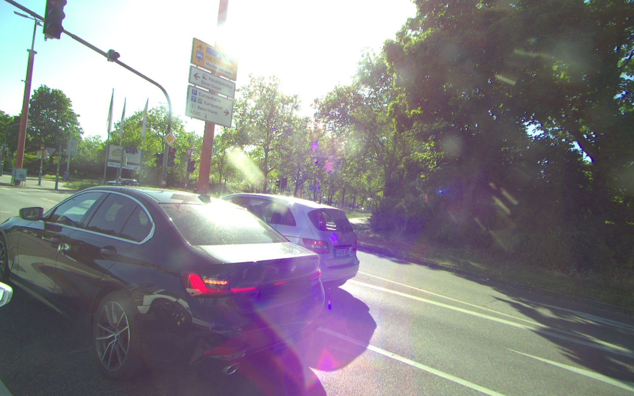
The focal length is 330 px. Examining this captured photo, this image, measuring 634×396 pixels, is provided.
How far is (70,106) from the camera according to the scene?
5656 centimetres

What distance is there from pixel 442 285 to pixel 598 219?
27.3 feet

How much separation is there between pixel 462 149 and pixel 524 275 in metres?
4.63

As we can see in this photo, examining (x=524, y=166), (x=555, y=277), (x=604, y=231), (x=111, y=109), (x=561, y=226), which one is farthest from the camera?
(x=111, y=109)

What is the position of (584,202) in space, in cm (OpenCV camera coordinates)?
(1121, -16, 1371)

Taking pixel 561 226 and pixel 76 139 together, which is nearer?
pixel 561 226

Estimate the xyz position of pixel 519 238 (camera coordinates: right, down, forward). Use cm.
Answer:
(737, 110, 1196)

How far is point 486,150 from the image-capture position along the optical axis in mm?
11879

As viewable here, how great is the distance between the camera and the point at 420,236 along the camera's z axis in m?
15.2

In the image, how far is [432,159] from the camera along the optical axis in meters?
14.3

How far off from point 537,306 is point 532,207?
672cm

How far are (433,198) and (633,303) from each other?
9.98 m

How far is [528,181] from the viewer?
49.2ft

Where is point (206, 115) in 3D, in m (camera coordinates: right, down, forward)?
(-4.47, -3.50, 12.99)

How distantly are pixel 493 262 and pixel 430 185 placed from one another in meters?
6.19

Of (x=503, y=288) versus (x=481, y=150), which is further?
(x=481, y=150)

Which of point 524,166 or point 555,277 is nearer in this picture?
point 555,277

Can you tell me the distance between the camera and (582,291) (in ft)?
29.5

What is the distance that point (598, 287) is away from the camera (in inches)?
375

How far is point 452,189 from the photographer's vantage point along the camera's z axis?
16720 millimetres

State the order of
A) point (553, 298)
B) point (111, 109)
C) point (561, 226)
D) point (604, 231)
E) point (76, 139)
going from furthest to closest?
1. point (76, 139)
2. point (111, 109)
3. point (561, 226)
4. point (604, 231)
5. point (553, 298)

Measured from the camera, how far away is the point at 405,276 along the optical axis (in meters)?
8.83

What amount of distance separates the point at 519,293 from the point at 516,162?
23.9ft
